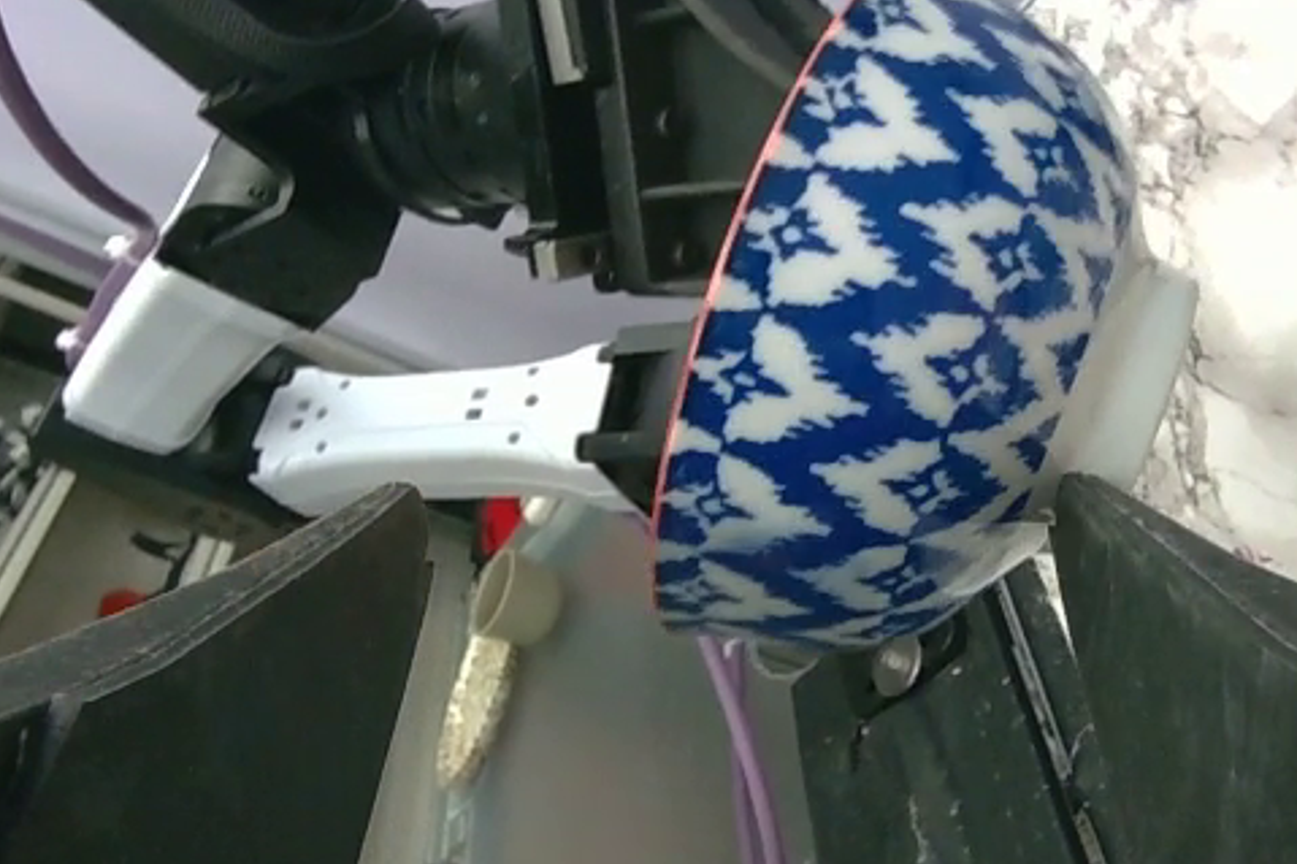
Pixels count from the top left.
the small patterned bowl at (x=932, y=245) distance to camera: 130 mm
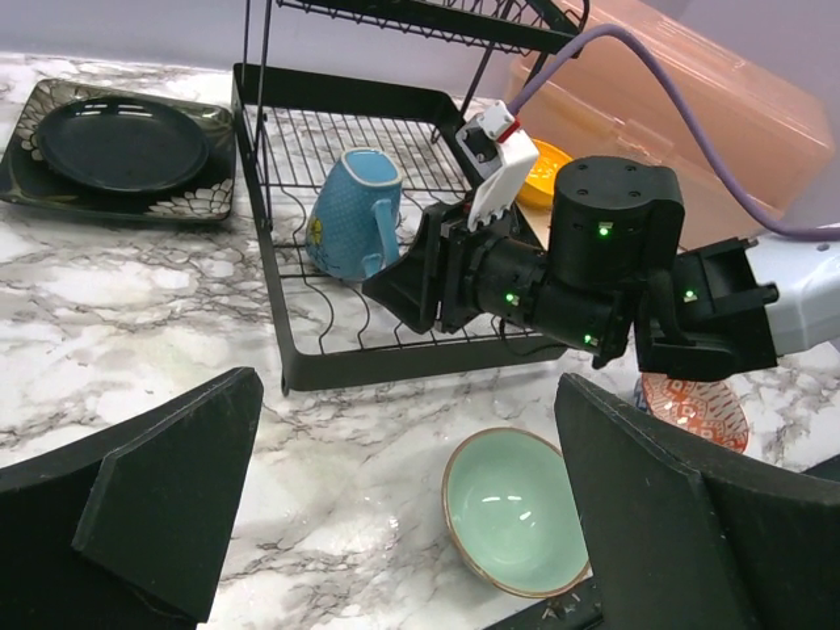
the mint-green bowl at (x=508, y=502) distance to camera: 411 mm
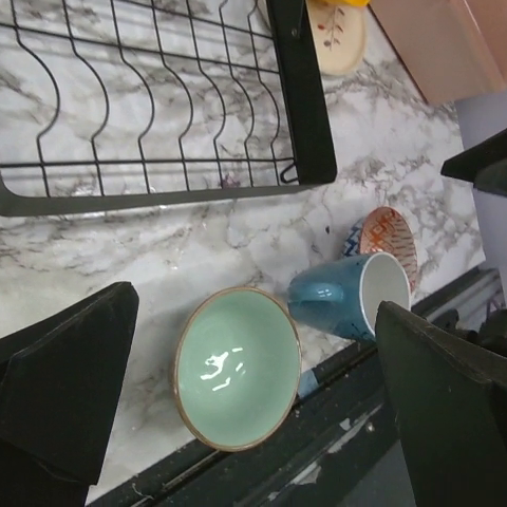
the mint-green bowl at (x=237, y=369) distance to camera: 358 mm
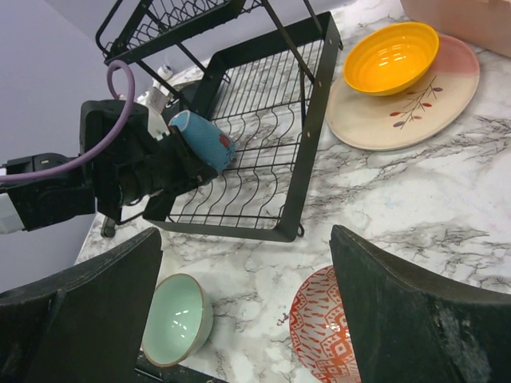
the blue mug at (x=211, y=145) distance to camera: 512 mm
